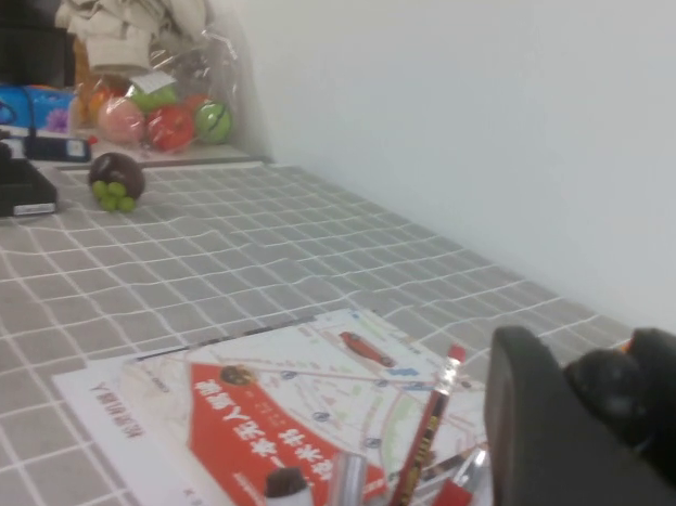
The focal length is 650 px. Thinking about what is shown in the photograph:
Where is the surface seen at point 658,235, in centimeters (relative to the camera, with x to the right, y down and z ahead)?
(34.2, -1.9, 71.4)

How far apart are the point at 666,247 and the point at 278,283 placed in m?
0.414

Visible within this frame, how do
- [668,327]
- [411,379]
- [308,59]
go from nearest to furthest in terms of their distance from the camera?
[411,379] → [668,327] → [308,59]

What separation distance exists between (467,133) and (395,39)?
0.187 m

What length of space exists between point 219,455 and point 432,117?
64.4 cm

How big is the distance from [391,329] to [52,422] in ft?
0.939

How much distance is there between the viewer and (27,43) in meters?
1.042

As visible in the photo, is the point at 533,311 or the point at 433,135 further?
the point at 433,135

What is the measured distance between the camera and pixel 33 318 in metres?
0.532

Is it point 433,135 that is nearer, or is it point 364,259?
point 364,259

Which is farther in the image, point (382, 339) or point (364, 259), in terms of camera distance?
point (364, 259)

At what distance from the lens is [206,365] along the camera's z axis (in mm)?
478

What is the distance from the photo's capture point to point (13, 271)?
598 millimetres

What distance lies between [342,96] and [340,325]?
56.2cm

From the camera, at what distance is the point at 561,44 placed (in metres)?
0.765

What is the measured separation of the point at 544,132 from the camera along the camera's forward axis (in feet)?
2.612

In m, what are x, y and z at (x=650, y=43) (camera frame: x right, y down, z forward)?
(0.322, -0.216, 0.689)

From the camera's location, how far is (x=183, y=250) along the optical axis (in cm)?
71.7

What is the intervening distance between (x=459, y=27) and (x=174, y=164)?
0.476 m

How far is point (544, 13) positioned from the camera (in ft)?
2.543

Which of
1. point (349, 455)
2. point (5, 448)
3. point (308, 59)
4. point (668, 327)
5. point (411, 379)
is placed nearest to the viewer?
point (349, 455)

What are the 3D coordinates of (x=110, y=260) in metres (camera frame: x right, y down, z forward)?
(-0.229, 0.008, 0.658)

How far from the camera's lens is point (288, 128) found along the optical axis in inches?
45.42
